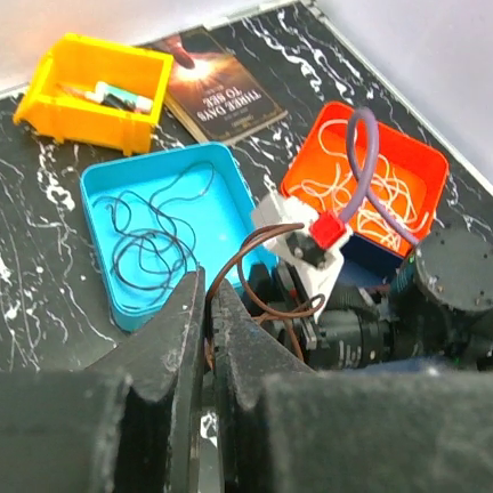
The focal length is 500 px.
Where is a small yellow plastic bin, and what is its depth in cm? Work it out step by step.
Position in the image: (83, 62)
Opposite edges: (81, 141), (103, 42)
Apparent size = √((103 - 81)² + (141 - 42)²) = 101 px
True size ≈ 13.3 cm
Distance = focal length · true size / apparent size = 500 · 13.3 / 101 = 65.8 cm
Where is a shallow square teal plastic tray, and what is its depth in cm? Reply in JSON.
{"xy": [188, 179], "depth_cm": 63.7}
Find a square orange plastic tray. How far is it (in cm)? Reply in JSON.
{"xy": [413, 164], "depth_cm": 69.1}
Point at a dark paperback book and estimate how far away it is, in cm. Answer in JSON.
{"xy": [218, 99], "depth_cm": 70.6}
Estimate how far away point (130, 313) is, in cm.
49.4
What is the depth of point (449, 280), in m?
0.293
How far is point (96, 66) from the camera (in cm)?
65.7
